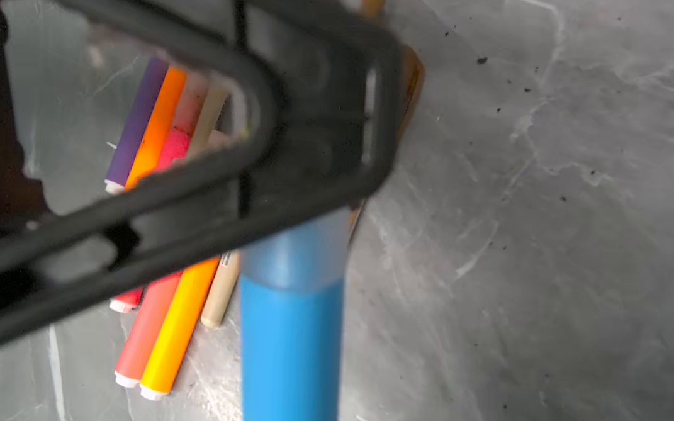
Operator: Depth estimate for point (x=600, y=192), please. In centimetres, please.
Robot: 18.3
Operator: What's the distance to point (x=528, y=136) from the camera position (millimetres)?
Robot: 196
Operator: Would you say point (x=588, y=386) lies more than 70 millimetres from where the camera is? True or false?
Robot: True.
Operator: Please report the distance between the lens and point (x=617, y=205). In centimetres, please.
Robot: 18.0
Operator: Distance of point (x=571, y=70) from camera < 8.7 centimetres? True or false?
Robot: False.
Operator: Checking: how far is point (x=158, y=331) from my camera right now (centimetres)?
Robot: 20.0
